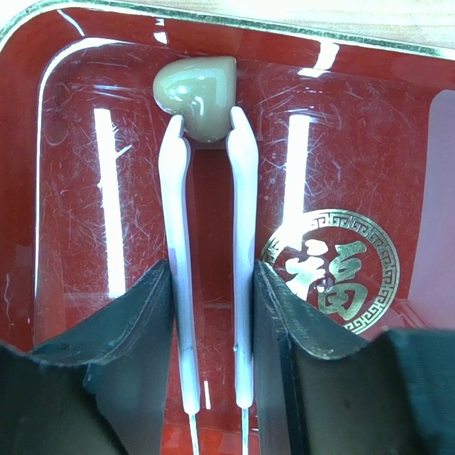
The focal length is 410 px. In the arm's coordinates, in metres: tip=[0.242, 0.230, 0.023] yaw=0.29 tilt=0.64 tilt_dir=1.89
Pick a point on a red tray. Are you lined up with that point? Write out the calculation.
Red tray: pixel (439, 150)
Going straight down, the gripper lands at: (209, 267)
Error right in the picture ≈ 0.082 m
Error up in the picture ≈ 0.043 m
Picture right, in the arm's axes = (cos(yaw), sin(yaw)) = (cos(0.29), sin(0.29)) = (0.958, 0.286)
Picture up, in the arm's axes = (-sin(yaw), cos(yaw)) = (-0.286, 0.958)
Move = error right · picture right + error up · picture up = 0.082 · (0.958, 0.286) + 0.043 · (-0.286, 0.958) = (0.066, 0.065) m
Goal = tip + move = (0.242, 0.230) + (0.066, 0.065) = (0.308, 0.295) m
Distance to move = √(0.066² + 0.065²) = 0.093 m
Lined up (within 0.02 m)? 0.093 ≥ 0.02, so no
